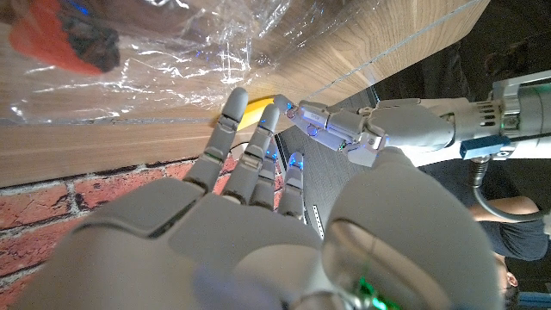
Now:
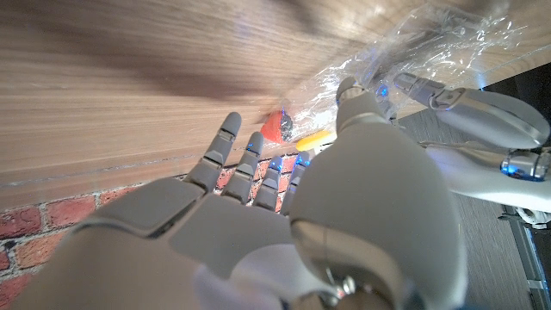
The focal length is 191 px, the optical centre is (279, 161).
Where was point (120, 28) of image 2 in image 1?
out of view
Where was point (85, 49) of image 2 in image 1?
out of view
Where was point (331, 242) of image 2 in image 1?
moved
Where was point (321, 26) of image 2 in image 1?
out of view
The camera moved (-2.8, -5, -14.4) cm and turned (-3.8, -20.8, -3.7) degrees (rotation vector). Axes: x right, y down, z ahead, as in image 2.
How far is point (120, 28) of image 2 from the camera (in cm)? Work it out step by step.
In image 1: out of view, so can't triangulate
Depth: about 9.4 cm
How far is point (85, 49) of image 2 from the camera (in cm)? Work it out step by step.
In image 1: out of view, so can't triangulate
Depth: about 9.9 cm
